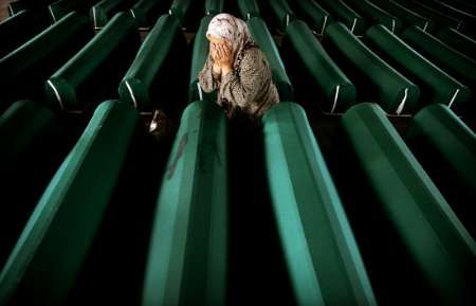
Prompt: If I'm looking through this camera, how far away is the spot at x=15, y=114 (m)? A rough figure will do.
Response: Roughly 1.94 metres.

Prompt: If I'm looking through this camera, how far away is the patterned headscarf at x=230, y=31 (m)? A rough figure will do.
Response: Roughly 1.96 metres.

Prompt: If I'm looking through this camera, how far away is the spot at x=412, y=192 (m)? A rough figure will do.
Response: Roughly 1.62 metres.

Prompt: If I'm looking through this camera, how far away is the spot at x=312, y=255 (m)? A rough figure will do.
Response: Roughly 1.33 metres.

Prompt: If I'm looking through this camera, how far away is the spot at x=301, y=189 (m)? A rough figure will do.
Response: Roughly 1.53 metres.

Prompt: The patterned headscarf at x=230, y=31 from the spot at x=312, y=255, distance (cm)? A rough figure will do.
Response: Around 133 centimetres.

